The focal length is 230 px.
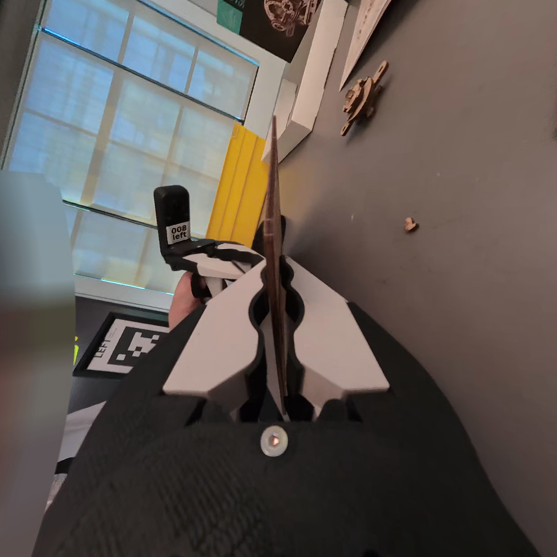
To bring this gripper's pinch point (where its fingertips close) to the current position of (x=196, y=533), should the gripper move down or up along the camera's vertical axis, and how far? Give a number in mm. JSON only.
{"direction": "down", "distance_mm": 56}

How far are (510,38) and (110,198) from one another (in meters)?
3.252

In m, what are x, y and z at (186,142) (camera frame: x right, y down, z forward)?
(-1.086, -1.600, 2.746)

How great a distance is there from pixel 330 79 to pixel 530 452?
39.7 centimetres

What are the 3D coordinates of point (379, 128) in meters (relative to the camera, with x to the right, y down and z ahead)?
(0.077, -0.115, 0.179)

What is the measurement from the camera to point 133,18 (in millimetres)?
2495

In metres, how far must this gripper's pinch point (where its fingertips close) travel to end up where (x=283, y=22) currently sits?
0.450

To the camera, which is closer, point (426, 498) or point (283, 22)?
point (426, 498)

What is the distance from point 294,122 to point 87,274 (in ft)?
10.158

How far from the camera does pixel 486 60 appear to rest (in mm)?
110

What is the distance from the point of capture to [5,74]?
212.0 centimetres

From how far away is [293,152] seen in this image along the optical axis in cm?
40.1

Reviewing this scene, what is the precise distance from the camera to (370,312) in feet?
0.460

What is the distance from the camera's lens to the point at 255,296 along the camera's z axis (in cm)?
10.0

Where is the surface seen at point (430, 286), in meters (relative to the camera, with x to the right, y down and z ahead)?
(0.071, 0.004, 0.109)

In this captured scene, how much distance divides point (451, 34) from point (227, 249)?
27.6cm

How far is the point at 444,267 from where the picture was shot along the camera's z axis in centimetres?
10.5

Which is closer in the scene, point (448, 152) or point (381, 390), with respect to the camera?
point (381, 390)

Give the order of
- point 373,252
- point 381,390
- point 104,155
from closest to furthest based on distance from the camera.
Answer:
point 381,390
point 373,252
point 104,155

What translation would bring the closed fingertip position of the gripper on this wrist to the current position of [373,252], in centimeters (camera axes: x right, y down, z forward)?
(6.3, -0.3, -0.2)

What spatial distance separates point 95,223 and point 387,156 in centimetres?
321.3

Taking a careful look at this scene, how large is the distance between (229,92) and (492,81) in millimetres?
3546

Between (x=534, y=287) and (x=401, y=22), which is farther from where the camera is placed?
(x=401, y=22)

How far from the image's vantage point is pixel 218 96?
2.797 meters

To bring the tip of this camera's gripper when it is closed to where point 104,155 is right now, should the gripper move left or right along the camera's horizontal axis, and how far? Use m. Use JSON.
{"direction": "left", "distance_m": 1.882}

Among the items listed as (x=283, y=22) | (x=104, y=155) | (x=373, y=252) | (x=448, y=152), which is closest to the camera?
(x=448, y=152)

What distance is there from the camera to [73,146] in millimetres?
2445
